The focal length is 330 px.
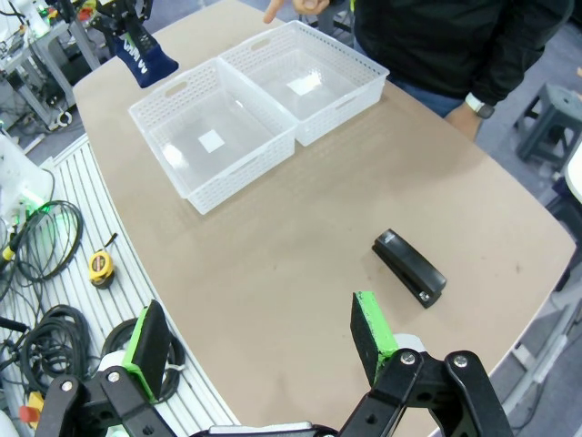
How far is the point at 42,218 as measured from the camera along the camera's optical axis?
73.6 cm

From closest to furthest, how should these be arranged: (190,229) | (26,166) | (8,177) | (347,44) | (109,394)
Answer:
(109,394) → (190,229) → (8,177) → (26,166) → (347,44)

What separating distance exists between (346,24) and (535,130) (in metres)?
1.41

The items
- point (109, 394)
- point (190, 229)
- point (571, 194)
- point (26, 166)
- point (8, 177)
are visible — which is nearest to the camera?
point (109, 394)

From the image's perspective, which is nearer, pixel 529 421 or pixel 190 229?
pixel 190 229

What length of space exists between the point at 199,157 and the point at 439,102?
0.54 m

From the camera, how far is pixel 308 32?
642 millimetres

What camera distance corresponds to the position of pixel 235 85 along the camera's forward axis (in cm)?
60.5

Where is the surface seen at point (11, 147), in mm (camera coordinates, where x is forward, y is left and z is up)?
(623, 743, 204)

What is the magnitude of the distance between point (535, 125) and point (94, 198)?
205.5 centimetres

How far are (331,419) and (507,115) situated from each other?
2127 millimetres

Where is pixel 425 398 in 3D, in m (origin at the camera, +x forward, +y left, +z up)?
(0.092, -0.044, -0.057)

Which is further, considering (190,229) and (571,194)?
(571,194)

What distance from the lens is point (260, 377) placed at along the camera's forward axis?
40.3cm

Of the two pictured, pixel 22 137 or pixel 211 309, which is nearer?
pixel 211 309

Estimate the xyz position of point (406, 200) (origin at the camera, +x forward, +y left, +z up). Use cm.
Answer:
(50.1, -18.2, 3.9)

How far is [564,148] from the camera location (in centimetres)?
153.8

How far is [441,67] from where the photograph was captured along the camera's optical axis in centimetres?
56.0

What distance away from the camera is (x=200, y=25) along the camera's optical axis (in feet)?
2.73

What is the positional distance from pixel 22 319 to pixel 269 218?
2.341ft

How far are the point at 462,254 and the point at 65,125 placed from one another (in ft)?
8.84

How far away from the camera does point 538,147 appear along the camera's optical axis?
152.6 centimetres

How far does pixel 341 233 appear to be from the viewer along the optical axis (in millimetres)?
487
